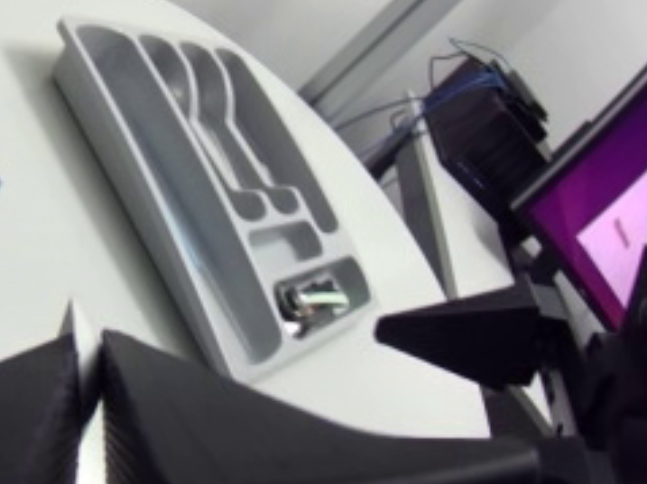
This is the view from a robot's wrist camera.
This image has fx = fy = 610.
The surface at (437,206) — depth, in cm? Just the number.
120.0
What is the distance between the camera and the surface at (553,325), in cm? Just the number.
27.1
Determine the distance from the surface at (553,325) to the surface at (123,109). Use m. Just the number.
0.459
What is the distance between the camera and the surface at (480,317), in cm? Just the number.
27.1
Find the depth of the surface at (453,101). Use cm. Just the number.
138.0
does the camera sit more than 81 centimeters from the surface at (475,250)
Yep.
